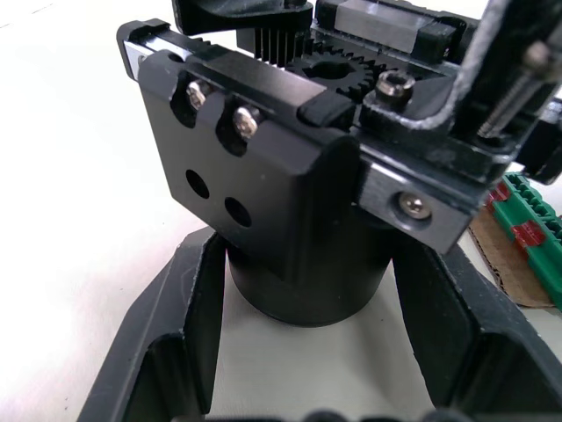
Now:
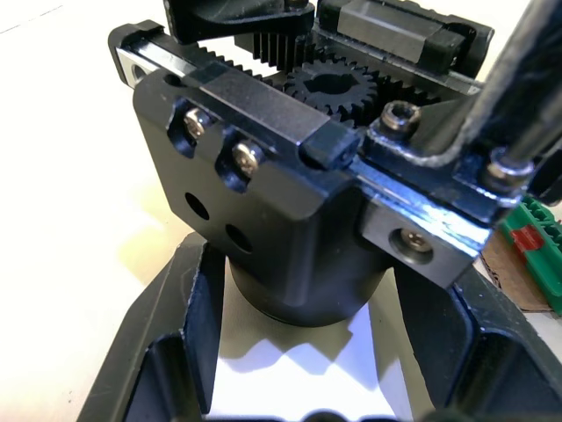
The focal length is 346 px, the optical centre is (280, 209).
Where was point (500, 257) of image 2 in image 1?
[502, 253]
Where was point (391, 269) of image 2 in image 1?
[390, 264]
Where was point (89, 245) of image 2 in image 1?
[84, 247]
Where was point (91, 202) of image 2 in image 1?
[86, 203]
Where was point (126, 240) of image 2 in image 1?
[122, 241]
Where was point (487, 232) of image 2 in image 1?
moved
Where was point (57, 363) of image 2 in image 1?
[53, 369]
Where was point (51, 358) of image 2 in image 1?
[46, 363]
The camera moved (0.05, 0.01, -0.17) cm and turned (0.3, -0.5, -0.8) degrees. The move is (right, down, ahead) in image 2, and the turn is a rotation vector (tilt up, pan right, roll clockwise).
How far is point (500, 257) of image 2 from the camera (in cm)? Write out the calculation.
Same point in image 1: (502, 253)
Lens distortion: small
Corrected for the turn = (502, 253) rotated by (-0.3, 0.5, 0.8) degrees = (506, 258)
Shift in x = 506 - 500 = 6 px, too small to triangulate
Depth by eye: about 11.0 cm
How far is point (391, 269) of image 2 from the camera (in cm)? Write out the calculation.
Same point in image 1: (390, 264)
Lens distortion: small
Corrected for the turn = (390, 264) rotated by (-0.3, 0.5, 0.8) degrees = (393, 268)
Shift in x = 393 - 391 = 2 px, too small to triangulate
Depth by eye: about 10.6 cm
